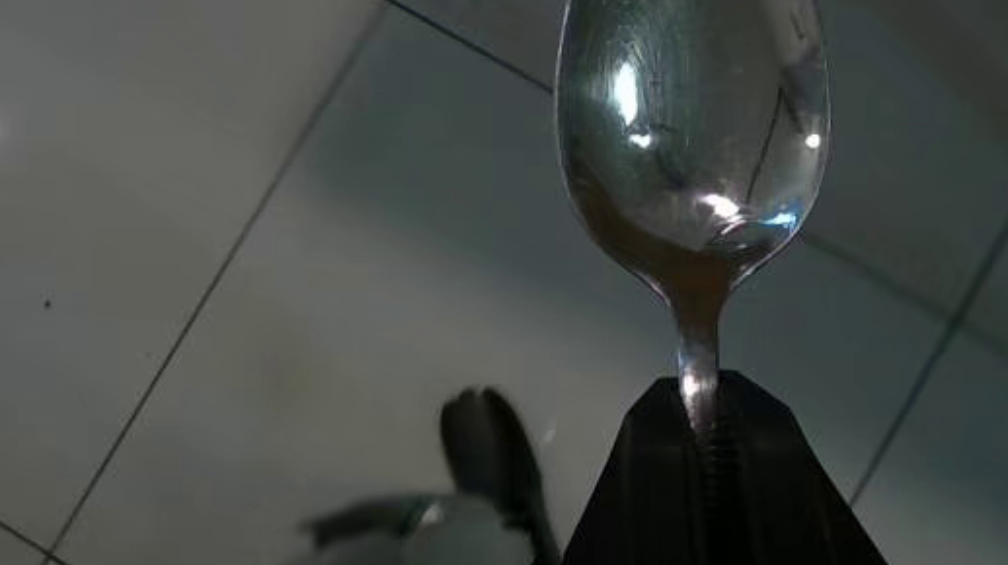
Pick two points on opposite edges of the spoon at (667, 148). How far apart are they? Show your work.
True span ≈ 4.1 cm
Opposite edges: (558, 148), (827, 148)
Apparent span = 827 - 558 = 269 px
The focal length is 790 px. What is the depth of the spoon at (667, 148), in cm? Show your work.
Distance from the camera = focal length * true span / apparent span = 790 * 4.1 / 269 = 12.0 cm
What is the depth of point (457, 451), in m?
0.681
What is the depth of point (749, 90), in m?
0.115
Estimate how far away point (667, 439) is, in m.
0.085
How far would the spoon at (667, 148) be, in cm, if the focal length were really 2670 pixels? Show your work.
Distance from the camera = focal length * true span / apparent span = 2670 * 4.1 / 269 = 40.7 cm
